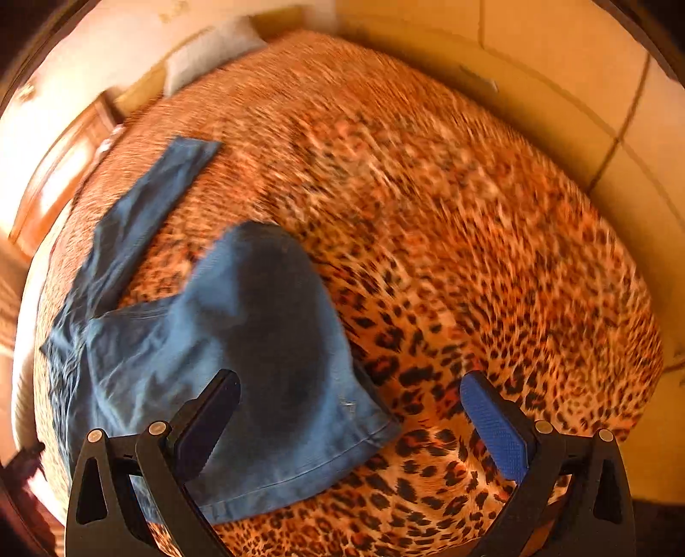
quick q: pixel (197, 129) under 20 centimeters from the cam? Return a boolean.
false
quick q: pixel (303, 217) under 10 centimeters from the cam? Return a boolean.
false
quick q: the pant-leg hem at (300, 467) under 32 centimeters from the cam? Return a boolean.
true
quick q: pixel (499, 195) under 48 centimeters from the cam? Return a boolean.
true
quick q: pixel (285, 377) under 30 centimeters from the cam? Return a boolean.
true
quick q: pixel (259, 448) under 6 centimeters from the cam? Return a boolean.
false
